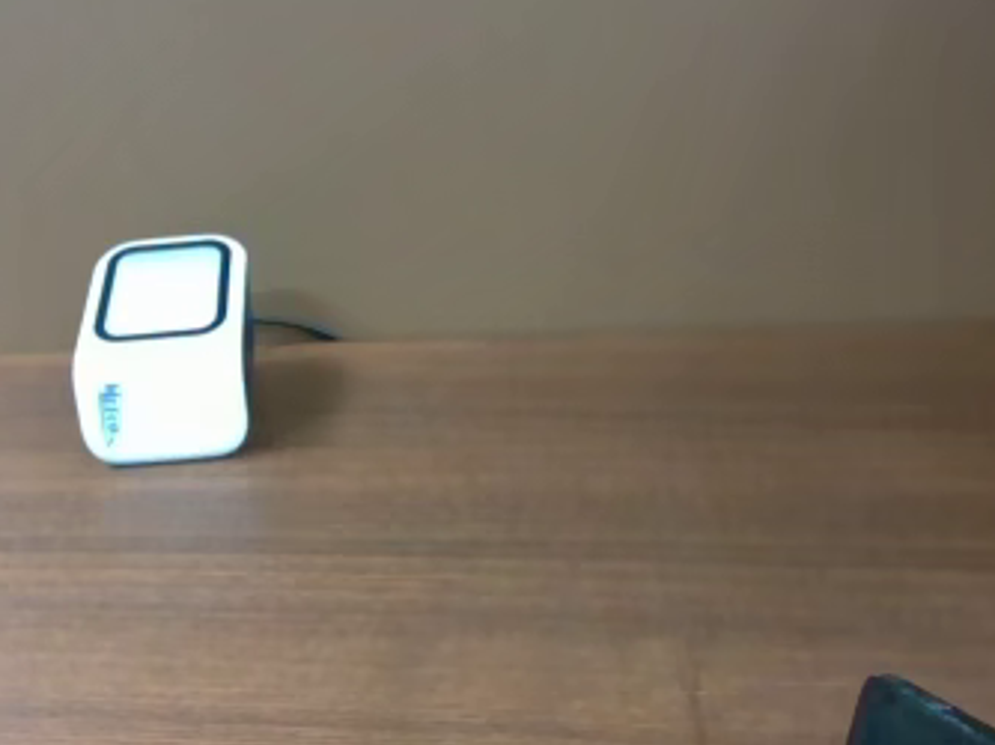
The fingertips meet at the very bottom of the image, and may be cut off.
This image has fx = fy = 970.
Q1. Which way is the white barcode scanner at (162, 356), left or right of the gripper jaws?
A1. Left.

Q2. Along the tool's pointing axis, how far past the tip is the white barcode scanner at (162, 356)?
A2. About 38.6 centimeters.

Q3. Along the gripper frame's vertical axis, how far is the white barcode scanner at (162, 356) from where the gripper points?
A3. Down 13.2 centimeters.

